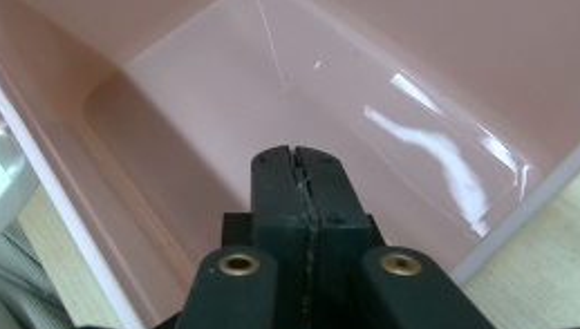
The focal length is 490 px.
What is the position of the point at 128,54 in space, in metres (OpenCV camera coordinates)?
(-0.093, -0.063, 0.272)

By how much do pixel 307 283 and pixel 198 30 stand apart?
230 millimetres

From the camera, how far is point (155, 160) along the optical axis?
242 millimetres

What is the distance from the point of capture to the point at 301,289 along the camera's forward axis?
81 millimetres

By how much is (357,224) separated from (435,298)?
0.018 metres

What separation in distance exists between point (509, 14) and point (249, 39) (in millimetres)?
136

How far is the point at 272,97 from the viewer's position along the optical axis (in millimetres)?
252

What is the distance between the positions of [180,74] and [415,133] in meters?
0.129

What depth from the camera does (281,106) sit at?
0.816 feet

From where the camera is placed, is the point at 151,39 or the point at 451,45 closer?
the point at 451,45

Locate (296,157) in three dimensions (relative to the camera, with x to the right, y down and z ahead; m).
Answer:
(0.001, -0.002, 0.113)

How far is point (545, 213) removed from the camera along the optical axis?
0.694ft

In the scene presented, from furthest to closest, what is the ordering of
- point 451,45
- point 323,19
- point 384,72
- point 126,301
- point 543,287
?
point 323,19
point 384,72
point 451,45
point 543,287
point 126,301

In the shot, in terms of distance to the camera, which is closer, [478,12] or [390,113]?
[478,12]

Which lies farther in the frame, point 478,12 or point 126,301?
point 478,12

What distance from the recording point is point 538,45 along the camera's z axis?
0.185 meters

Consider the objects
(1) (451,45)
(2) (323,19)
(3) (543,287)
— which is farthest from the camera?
(2) (323,19)

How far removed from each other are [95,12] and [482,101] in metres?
0.194

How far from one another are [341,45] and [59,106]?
0.155 meters

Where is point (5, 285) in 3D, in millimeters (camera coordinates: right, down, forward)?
(-169, 72, 276)

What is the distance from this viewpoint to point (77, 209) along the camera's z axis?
3.13 inches

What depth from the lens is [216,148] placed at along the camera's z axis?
24.1cm

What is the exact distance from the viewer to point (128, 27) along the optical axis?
0.261 metres
